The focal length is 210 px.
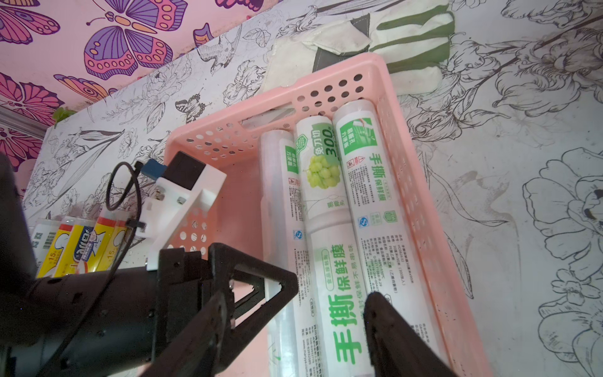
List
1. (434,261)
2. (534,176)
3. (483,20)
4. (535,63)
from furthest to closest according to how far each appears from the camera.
(483,20)
(535,63)
(534,176)
(434,261)

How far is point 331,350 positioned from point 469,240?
15.4 centimetres

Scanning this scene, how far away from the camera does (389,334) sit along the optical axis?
0.078 meters

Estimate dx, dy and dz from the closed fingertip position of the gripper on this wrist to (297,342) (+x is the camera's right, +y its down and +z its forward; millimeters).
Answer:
(1, 76, 87)

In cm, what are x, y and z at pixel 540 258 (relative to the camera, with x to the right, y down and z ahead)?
(20.2, 5.7, 17.5)

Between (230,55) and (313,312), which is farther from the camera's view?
(230,55)

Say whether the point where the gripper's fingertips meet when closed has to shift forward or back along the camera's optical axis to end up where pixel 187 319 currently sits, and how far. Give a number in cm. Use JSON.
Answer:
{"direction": "forward", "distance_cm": 2.2}

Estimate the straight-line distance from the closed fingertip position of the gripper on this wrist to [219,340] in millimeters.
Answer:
36

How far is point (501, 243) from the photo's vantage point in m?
0.186

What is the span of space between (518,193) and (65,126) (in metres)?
0.910

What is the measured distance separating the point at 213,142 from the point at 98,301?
189 millimetres

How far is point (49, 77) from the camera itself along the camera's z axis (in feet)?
1.664

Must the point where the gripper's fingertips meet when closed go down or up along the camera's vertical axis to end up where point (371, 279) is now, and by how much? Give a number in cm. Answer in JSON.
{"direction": "down", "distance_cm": 2.1}

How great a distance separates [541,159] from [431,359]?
23.8 cm

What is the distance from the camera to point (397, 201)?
185 mm

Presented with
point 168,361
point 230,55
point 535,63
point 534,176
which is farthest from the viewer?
point 230,55

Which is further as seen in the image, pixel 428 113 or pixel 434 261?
pixel 428 113

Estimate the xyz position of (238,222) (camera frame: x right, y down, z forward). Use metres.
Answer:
(-0.077, 0.047, 0.281)

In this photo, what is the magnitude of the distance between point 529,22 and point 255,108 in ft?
1.031

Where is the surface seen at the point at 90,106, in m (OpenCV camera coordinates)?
(-0.531, -0.187, 0.546)

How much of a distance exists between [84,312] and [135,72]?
0.594 m

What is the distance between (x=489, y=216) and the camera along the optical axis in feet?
0.639

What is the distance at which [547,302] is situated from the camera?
0.546ft

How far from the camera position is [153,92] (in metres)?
0.461

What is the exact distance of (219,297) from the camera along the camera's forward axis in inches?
3.58

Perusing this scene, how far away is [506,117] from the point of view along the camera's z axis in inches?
8.42

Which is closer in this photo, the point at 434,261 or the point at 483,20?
the point at 434,261
